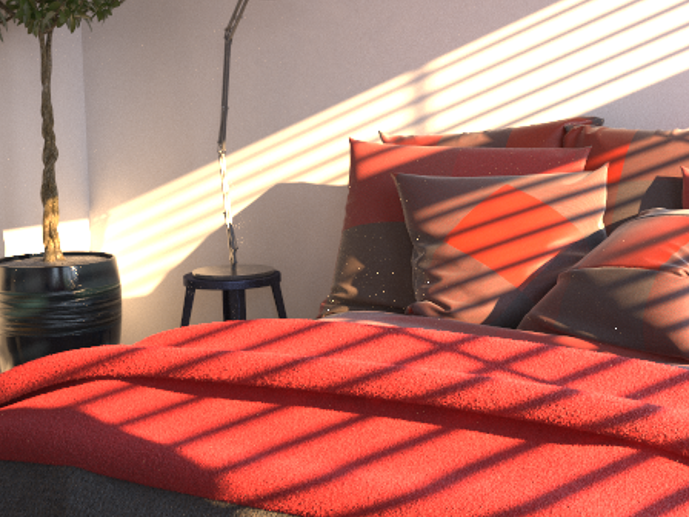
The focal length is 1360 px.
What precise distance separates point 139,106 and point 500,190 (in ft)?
6.57

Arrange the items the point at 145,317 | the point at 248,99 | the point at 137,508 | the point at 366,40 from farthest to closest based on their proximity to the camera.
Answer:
the point at 145,317 → the point at 248,99 → the point at 366,40 → the point at 137,508

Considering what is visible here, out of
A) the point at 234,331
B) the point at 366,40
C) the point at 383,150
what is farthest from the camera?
the point at 366,40

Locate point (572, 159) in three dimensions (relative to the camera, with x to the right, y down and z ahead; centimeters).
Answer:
(66, -29, 391)

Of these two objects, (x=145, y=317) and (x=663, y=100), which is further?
(x=145, y=317)

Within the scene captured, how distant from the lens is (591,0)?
4224 mm

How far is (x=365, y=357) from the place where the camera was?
2.78m

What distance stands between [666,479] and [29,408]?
133 centimetres

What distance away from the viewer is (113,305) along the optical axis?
4.79 metres

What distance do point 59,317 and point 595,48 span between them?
198 centimetres

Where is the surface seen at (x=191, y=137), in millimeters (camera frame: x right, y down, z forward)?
(-566, -452, 5169)

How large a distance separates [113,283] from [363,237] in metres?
1.21

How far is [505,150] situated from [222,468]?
1.86m

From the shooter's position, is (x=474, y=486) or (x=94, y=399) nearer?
(x=474, y=486)

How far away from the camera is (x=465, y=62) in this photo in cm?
449

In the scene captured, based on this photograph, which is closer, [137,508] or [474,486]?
[474,486]

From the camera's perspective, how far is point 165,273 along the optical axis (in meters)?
5.32

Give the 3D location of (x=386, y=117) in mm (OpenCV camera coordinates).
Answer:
(147, -485, 4692)

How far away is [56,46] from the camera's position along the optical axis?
529 cm

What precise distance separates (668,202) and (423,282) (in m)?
0.72

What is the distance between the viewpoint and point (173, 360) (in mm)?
2670

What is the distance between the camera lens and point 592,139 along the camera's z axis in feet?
13.1

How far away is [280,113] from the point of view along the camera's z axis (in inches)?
194
